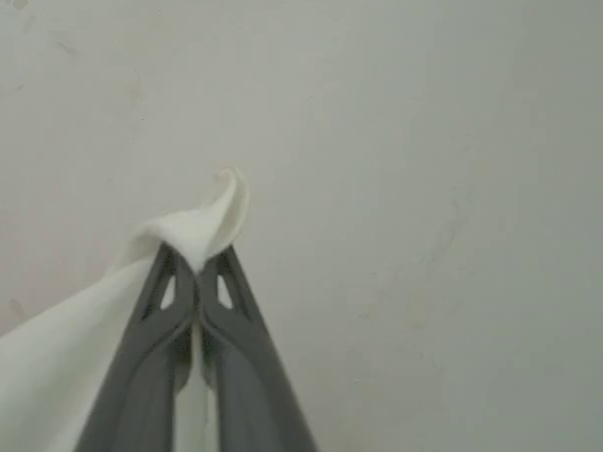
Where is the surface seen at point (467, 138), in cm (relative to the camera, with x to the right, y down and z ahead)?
(10.6, -5.8, 34.5)

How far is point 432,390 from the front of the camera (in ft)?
1.350

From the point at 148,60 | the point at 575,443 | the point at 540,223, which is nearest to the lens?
the point at 148,60

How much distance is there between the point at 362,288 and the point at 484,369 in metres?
0.112

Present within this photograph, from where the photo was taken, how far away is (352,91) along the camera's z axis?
329 millimetres

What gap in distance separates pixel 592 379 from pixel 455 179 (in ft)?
0.619

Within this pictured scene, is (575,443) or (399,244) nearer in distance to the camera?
(399,244)

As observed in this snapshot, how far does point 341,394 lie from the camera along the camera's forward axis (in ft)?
1.345

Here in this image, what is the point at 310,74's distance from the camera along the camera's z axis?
0.324 metres

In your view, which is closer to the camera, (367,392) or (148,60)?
(148,60)

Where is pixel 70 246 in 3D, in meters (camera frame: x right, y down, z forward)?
(-0.177, 0.018, 0.355)

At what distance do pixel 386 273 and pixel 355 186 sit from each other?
7.0 centimetres

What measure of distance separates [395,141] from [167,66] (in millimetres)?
162

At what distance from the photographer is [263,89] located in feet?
1.066

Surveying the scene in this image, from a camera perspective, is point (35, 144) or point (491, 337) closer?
point (35, 144)

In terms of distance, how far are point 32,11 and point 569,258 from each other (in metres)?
0.406

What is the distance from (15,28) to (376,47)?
0.806ft

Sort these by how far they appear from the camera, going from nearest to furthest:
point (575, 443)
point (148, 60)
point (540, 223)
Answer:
point (148, 60)
point (540, 223)
point (575, 443)

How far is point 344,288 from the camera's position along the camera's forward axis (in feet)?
1.239

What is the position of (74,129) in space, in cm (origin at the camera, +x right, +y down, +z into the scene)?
(-16.2, -6.8, 32.5)

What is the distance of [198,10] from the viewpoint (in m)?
0.307

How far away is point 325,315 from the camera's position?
38.5 cm

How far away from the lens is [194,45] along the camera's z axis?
31.3 cm
